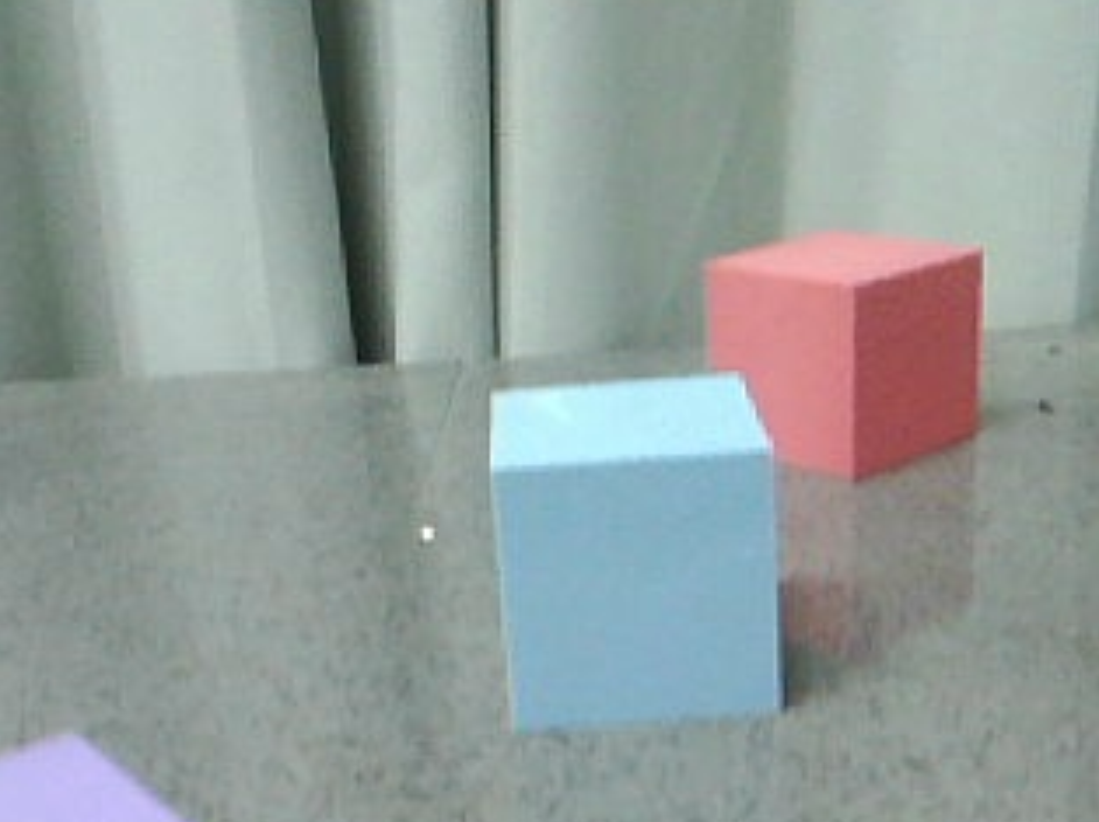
The blue block measures 5.8cm across.
Out of the pink cube at pixel (852, 330) and the blue block, closest to the camera is the blue block.
